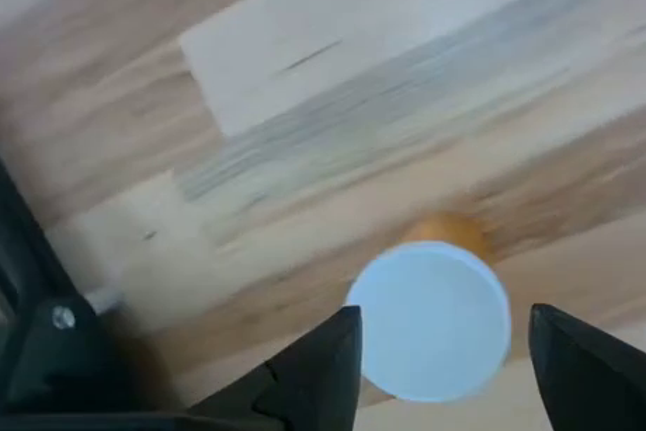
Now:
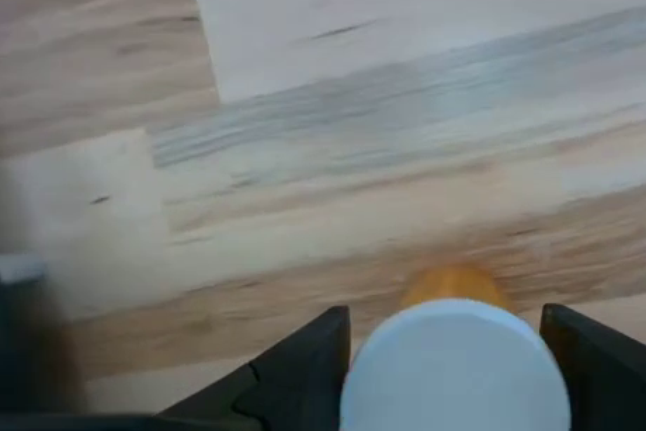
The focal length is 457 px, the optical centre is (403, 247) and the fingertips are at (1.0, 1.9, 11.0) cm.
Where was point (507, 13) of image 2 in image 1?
[448, 8]
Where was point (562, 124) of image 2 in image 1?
[508, 96]
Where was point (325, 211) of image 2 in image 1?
[328, 208]
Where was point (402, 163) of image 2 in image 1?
[380, 157]
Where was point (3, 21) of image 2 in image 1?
[41, 109]
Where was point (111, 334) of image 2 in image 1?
[185, 336]
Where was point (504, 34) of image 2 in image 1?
[452, 25]
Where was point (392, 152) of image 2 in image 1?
[370, 150]
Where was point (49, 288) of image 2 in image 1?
[130, 310]
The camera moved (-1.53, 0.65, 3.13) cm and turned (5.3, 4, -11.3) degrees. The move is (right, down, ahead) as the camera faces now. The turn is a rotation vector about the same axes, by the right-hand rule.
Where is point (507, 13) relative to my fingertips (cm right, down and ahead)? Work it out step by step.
In image 1: (448, 8)
Lens distortion: small
Without the rotation = (448, 8) rotated by (-5.3, -4, 11.3) degrees = (455, 70)
Disparity in y = 70 - 13 = 57 px
Pixels from centre = 70 - 247 = -177 px
Depth = (focal length × move down - pixels from centre × move ahead) / disparity = (457 × 0.65 - (-177) × 3.13) / 57 = (297.05 - (-554.01)) / 57 = 851.06 / 57 = 14.9 cm
Right of the camera = (x - centre x) × depth / focal length = (507 - 403) × 14.9 / 457 = 3.4 cm
Down from the camera = (y - centre y) × depth / focal length = (13 - 247) × 14.9 / 457 = -7.6 cm
From the fingertips = (right, down, depth) - fingertips = (3.4, -7.6, 14.9) - (1.0, 1.9, 11.0) = (2.4, -9.5, 3.9) cm
Between the fingers? no
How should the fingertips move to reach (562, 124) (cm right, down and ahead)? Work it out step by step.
In image 1: (508, 96)
Lens distortion: small
Without the rotation = (508, 96) rotated by (-5.3, -4, 11.3) degrees = (495, 163)
Disparity in x = 495 - 562 = -67 px
Pixels from centre = 495 - 403 = 92 px
Depth = (focal length × move right - pixels from centre × move ahead) / disparity = (457 × (-1.53) - 92 × 3.13) / (-67) = (-699.21 - 287.96) / (-67) = -987.17 / (-67) = 14.7 cm
Right of the camera = (x - centre x) × depth / focal length = (562 - 403) × 14.7 / 457 = 5.1 cm
Down from the camera = (y - centre y) × depth / focal length = (124 - 247) × 14.7 / 457 = -4.0 cm
From the fingertips = (right, down, depth) - fingertips = (5.1, -4.0, 14.7) - (1.0, 1.9, 11.0) = (4.1, -5.9, 3.7) cm
Between the fingers? no
